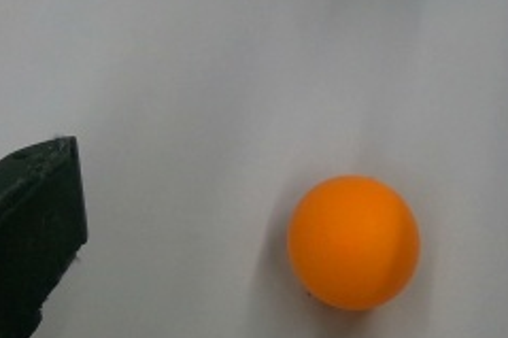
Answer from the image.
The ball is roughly 39 mm across.
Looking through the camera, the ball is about 132 mm away.
